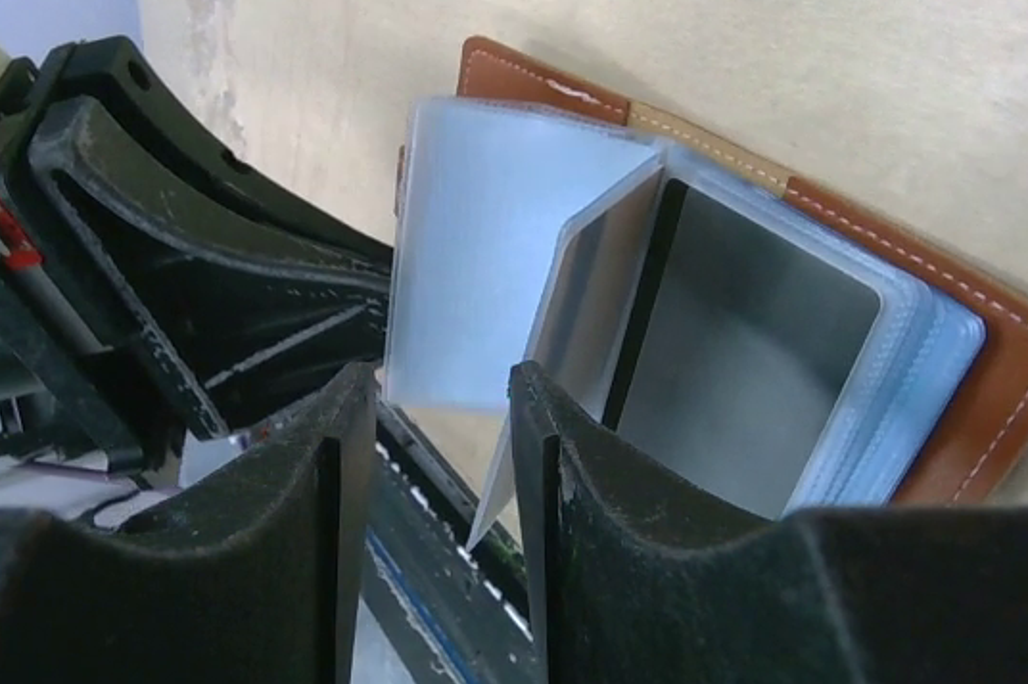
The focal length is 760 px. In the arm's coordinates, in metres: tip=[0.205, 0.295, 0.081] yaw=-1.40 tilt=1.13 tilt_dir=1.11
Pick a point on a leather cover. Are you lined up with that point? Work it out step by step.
Leather cover: at (996, 414)
Spot straight below the gripper: (581, 340)
Gap right in the image ≈ 0.069 m
Gap up in the image ≈ 0.003 m
Image right, in the arm's axes = (cos(yaw), sin(yaw)) = (cos(-1.40), sin(-1.40)) = (0.170, -0.985)
Image up, in the arm's axes = (-sin(yaw), cos(yaw)) = (0.985, 0.170)
Move = gap right × image right + gap up × image up = 0.069 × (0.170, -0.985) + 0.003 × (0.985, 0.170) = (0.015, -0.067) m
New position = tip + move = (0.205, 0.295) + (0.015, -0.067) = (0.220, 0.228) m
Length of the move = √(0.015² + (-0.067)²) = 0.069 m
Lined up (within 0.02 m)? 0.069 ≥ 0.02, so no
